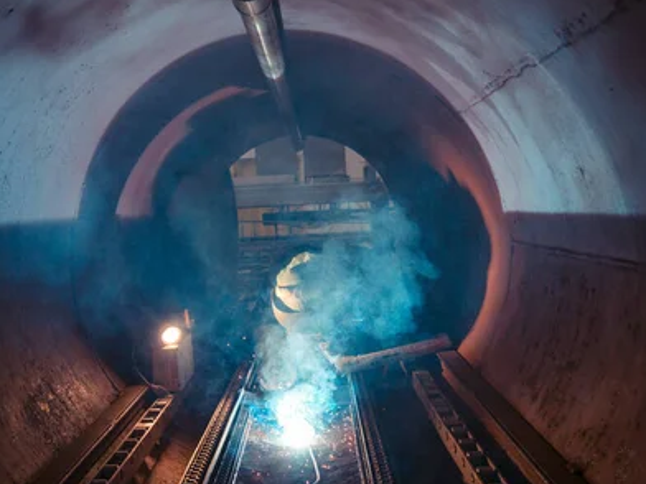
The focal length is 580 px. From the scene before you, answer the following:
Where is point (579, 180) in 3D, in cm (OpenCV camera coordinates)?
(196, -47, 476)

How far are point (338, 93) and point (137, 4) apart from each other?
3.80m

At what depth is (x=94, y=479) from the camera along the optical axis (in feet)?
14.6

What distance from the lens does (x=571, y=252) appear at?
530cm

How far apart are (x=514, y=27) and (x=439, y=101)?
2.96 m

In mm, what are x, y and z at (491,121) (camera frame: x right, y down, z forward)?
(1645, -1189, 5997)

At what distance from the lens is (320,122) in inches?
367

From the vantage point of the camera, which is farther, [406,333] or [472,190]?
[406,333]

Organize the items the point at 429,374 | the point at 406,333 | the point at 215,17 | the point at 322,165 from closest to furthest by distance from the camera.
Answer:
1. the point at 215,17
2. the point at 429,374
3. the point at 406,333
4. the point at 322,165

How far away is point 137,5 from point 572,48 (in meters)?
3.27

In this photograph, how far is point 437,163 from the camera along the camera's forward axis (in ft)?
27.3

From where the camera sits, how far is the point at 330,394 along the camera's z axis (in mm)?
8050

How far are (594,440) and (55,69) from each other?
4951mm

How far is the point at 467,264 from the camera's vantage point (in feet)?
27.0

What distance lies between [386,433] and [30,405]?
147 inches

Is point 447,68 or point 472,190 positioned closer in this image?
point 447,68

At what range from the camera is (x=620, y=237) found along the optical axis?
4389mm

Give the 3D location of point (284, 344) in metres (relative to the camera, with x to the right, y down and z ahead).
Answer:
(-0.71, 1.85, 10.29)

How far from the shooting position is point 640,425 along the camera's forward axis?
12.3 feet

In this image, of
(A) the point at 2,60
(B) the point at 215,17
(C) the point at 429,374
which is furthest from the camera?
(C) the point at 429,374

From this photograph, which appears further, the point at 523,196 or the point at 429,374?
the point at 429,374

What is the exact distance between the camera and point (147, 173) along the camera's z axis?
8500mm

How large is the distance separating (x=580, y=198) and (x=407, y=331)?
4.90 m
